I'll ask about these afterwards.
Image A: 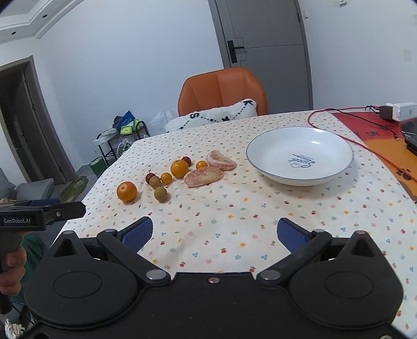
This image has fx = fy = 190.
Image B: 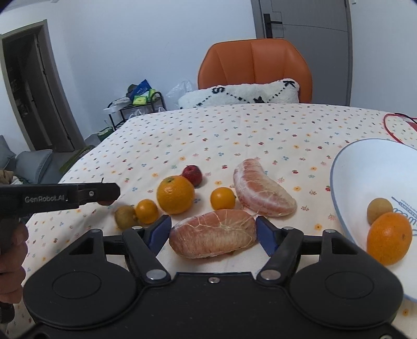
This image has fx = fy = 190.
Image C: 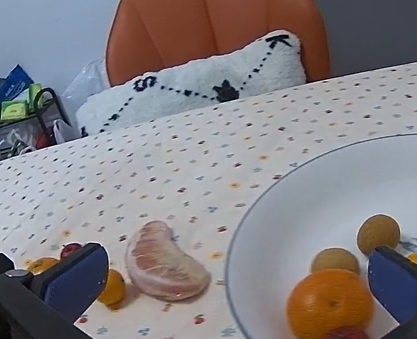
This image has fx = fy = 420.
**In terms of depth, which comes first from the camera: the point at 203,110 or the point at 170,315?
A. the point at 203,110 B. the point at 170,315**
B.

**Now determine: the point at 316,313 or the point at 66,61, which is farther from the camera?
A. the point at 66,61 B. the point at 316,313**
A.

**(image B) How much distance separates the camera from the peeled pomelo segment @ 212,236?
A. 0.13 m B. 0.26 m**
A.

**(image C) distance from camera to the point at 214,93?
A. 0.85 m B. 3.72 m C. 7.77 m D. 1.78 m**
A.

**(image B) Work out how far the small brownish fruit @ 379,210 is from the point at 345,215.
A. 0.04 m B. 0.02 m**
A.

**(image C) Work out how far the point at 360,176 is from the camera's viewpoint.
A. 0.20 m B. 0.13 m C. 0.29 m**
C.

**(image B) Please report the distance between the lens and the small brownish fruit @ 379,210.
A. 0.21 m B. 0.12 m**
B.

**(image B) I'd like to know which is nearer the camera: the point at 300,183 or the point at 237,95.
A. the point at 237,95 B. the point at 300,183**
B.

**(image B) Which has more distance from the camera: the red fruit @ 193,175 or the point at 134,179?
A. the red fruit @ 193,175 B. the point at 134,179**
B.

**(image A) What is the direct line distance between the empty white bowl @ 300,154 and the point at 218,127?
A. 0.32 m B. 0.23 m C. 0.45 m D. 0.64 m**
A.

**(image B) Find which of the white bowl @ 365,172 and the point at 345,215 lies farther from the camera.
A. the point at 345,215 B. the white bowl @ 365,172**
B.

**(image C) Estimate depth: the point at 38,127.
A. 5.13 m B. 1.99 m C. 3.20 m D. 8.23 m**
B.

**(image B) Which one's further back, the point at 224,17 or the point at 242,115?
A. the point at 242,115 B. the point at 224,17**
B.

